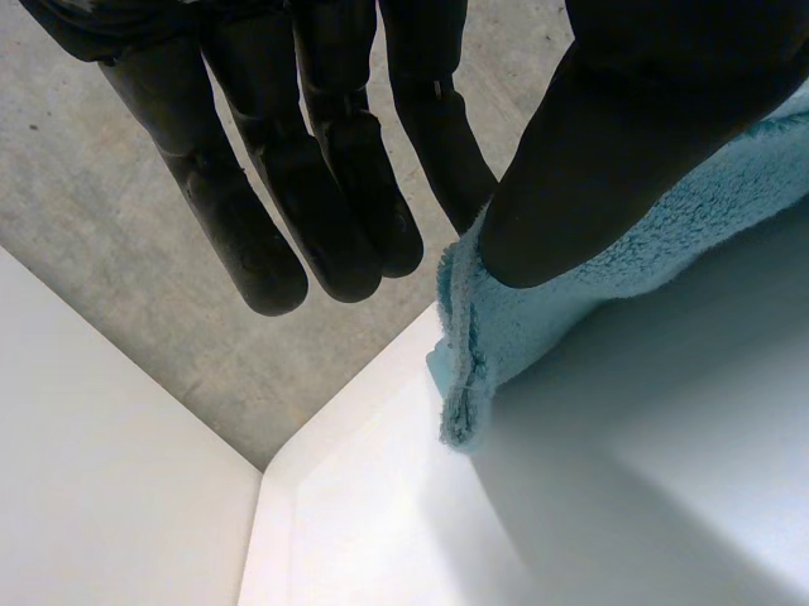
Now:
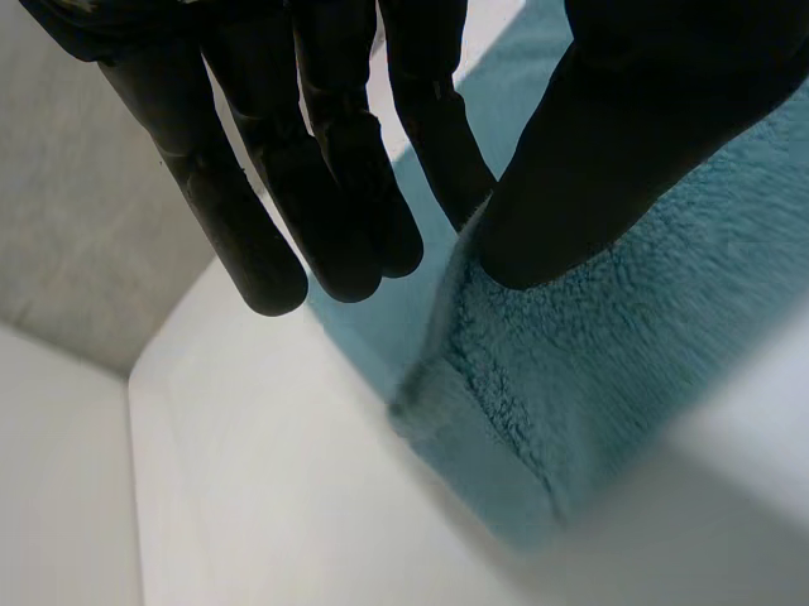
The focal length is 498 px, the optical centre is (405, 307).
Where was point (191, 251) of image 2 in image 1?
[350, 353]
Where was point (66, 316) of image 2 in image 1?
[227, 396]
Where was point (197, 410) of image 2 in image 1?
[318, 533]
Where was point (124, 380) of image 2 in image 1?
[262, 469]
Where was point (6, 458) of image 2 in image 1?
[131, 539]
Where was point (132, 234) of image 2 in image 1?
[300, 328]
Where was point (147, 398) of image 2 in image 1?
[275, 498]
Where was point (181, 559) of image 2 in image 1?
out of view
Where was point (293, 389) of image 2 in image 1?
[428, 547]
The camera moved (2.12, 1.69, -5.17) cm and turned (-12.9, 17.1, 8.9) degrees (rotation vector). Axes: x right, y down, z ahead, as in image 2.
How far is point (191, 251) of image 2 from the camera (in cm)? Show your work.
Same point in image 1: (350, 353)
Lens distortion: small
With the camera's turn undone = (350, 353) rotated by (12.9, -17.1, -8.9) degrees = (189, 260)
Parallax in y = 260 - 251 = 9 px, too small to triangulate
Depth by eye ≈ 65.9 cm
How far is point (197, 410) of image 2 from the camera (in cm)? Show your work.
Same point in image 1: (318, 533)
Lens distortion: small
With the camera's turn undone = (318, 533) rotated by (12.9, -17.1, -8.9) degrees = (195, 444)
Parallax in y = 444 - 410 = 34 px
Pixels from centre = 444 - 307 = 137 px
Depth = (focal length · move down - pixels from centre · move ahead) / parallax = (498 · 1.69 - 137 · (-5.17)) / 34 = (841.62 - (-708.29)) / 34 = 1549.91 / 34 = 45.6 cm
